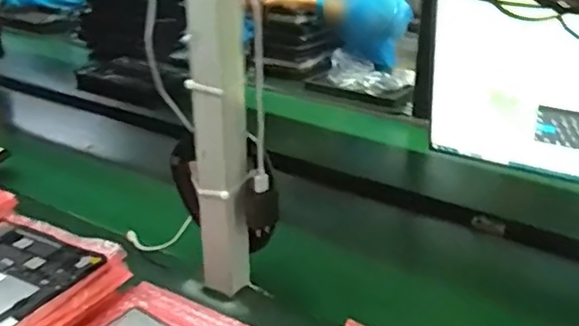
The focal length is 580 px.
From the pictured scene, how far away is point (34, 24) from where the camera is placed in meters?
1.868

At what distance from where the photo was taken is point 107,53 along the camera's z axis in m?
1.652

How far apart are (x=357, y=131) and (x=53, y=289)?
75.7 centimetres

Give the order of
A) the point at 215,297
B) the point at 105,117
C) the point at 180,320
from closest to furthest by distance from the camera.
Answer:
the point at 180,320 → the point at 215,297 → the point at 105,117

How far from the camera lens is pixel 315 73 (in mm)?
1476

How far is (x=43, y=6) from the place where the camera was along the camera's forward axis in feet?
6.554

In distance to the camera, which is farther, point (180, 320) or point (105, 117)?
point (105, 117)

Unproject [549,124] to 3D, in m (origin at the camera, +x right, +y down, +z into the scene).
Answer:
(0.370, -0.055, 0.782)

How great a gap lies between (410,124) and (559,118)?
0.495m

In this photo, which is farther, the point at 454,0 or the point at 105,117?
the point at 105,117

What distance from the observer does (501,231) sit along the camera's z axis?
0.872 metres

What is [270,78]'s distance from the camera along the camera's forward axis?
1442 mm

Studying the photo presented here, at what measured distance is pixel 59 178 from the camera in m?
1.089

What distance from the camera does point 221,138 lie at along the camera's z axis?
651 millimetres

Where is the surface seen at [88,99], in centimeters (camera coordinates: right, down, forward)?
(-45.8, -15.6, 141.9)

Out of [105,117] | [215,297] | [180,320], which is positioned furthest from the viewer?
[105,117]

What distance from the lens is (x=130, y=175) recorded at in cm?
109.4

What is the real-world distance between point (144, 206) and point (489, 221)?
58.6cm

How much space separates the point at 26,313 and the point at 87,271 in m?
0.080

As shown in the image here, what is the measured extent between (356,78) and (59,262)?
889mm

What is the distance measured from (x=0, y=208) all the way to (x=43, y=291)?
0.577 feet

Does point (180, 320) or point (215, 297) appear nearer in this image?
point (180, 320)

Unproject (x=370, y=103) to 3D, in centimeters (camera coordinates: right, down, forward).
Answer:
(19.4, -14.2, 132.7)
